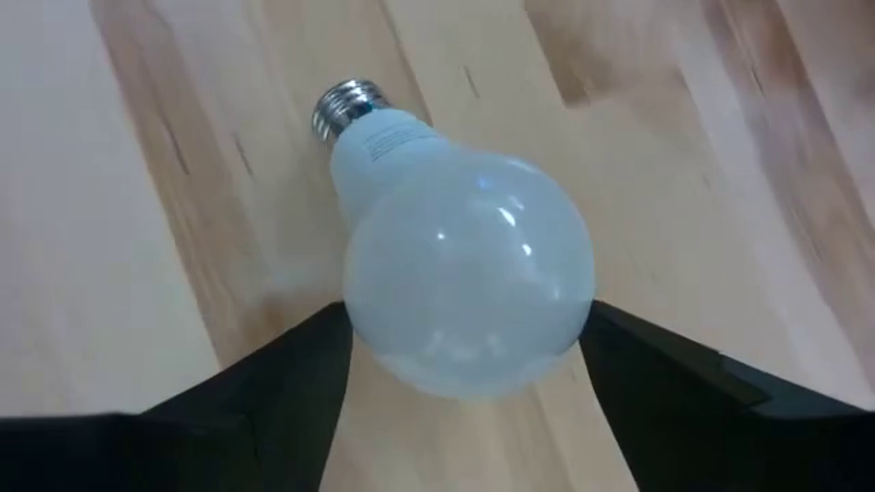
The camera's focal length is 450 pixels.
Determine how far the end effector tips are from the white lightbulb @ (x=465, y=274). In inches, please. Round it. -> The gap is 1 in.
